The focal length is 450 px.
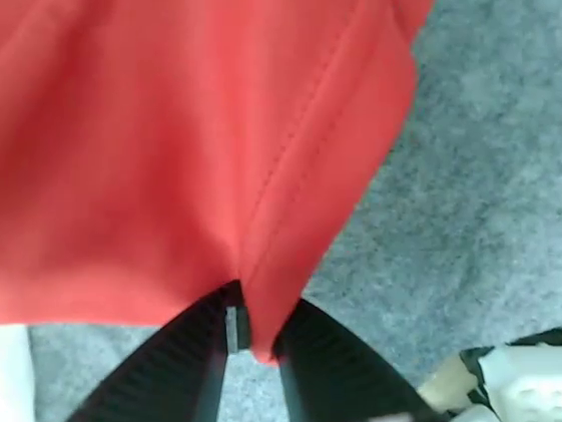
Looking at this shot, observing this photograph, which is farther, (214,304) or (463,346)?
(463,346)

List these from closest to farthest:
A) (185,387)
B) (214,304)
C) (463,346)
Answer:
(185,387) < (214,304) < (463,346)

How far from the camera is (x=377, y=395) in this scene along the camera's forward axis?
0.088 m

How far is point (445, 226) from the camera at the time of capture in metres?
0.127

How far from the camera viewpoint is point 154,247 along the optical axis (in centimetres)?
11.1

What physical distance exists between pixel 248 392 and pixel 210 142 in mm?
86

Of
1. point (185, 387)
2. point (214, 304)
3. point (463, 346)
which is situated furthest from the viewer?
point (463, 346)

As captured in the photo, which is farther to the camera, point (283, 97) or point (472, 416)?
point (472, 416)

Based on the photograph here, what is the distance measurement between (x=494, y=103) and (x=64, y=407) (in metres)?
0.152

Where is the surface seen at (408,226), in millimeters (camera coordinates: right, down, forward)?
(35, 4, 125)

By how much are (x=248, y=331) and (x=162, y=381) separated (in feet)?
0.110

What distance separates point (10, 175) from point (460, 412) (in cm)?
16.7

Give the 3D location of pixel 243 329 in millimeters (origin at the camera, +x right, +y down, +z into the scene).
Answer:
(-10, 31, 119)

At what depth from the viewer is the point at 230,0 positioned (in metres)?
0.089

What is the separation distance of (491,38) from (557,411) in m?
0.123

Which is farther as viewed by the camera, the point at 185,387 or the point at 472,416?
the point at 472,416

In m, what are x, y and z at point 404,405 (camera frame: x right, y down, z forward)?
(0.023, 0.037, 0.085)

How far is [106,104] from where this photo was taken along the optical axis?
0.097 m

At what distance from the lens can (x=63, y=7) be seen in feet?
0.286

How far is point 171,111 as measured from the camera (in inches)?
3.95

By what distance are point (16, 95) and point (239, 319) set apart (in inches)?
2.82

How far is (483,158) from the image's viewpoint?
0.118 meters

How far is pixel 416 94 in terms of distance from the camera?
0.354 ft
